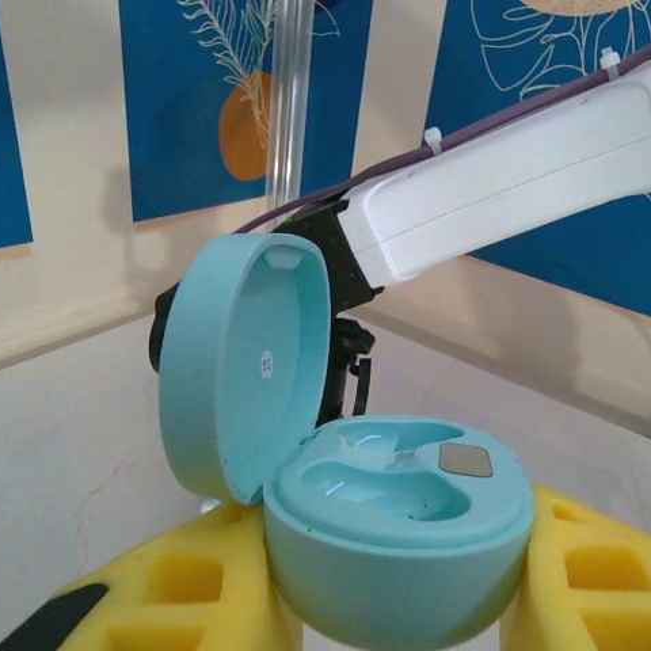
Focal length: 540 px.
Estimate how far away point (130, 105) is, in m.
0.63
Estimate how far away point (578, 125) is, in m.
0.25
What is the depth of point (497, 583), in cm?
6.9
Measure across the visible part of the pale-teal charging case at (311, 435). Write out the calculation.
Actual span ≈ 6.3 cm
Opposite edges: (176, 296), (491, 621)
Span in the image = √((491 - 176)² + (621 - 296)²) = 453 px
